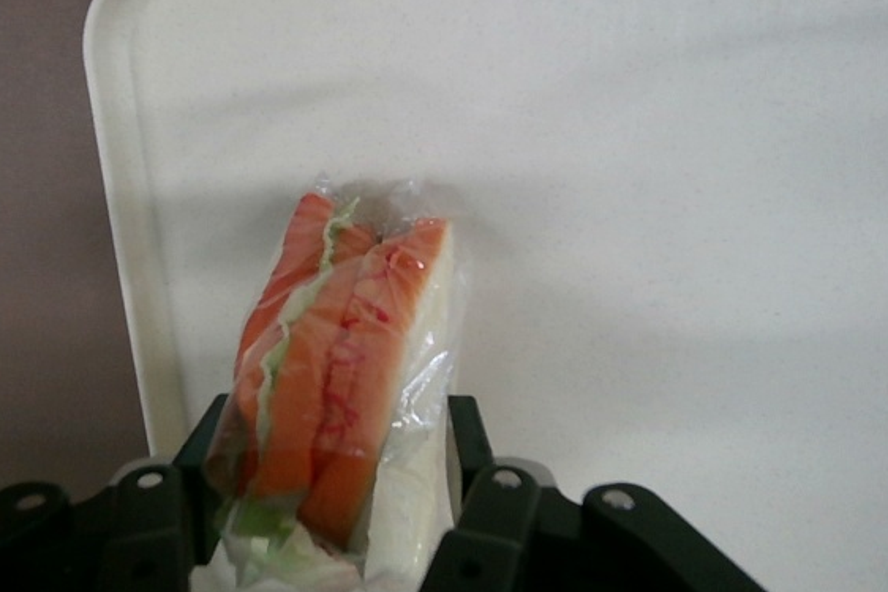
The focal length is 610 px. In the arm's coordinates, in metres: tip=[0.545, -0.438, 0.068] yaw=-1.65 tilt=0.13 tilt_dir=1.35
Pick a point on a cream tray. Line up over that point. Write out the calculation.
Cream tray: at (675, 76)
Spot straight below the gripper: (349, 422)
Gap right in the image ≈ 0.097 m
Gap up in the image ≈ 0.094 m
Image right, in the arm's axes = (cos(yaw), sin(yaw)) = (cos(-1.65), sin(-1.65)) = (-0.079, -0.997)
Image up, in the arm's axes = (-sin(yaw), cos(yaw)) = (0.997, -0.079)
Move = gap right · image right + gap up · image up = 0.097 · (-0.079, -0.997) + 0.094 · (0.997, -0.079) = (0.086, -0.104) m
Target = tip + move = (0.545, -0.438) + (0.086, -0.104) = (0.631, -0.542) m
Length of the move = √(0.086² + (-0.104)²) = 0.135 m
Lined up to begin with (within 0.02 m)? 0.135 ≥ 0.02, so no
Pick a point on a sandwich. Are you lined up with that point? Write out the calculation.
Sandwich: at (343, 360)
Spot straight below the gripper: (349, 422)
Gap right in the image ≈ 0.004 m
Gap up in the image ≈ 0.027 m
Image right, in the arm's axes = (cos(yaw), sin(yaw)) = (cos(-1.65), sin(-1.65)) = (-0.079, -0.997)
Image up, in the arm's axes = (-sin(yaw), cos(yaw)) = (0.997, -0.079)
Move = gap right · image right + gap up · image up = 0.004 · (-0.079, -0.997) + 0.027 · (0.997, -0.079) = (0.027, -0.006) m
Target = tip + move = (0.545, -0.438) + (0.027, -0.006) = (0.572, -0.444) m
Length of the move = √(0.027² + (-0.006)²) = 0.028 m
Lined up (within 0.02 m)? 0.028 ≥ 0.02, so no
